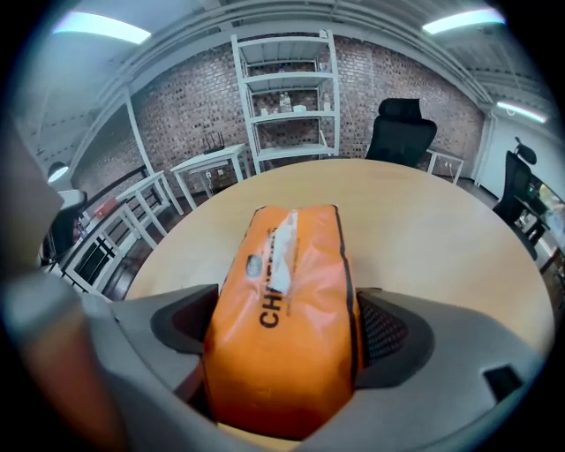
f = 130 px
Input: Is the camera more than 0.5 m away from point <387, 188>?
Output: no
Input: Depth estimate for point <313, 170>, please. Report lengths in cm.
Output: 42.4 cm
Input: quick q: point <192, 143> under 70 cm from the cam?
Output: no
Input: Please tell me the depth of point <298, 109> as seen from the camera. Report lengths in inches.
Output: 45.0 in
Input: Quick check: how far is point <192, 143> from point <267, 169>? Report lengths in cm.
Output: 130.9 cm
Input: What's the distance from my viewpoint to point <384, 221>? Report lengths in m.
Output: 0.206 m
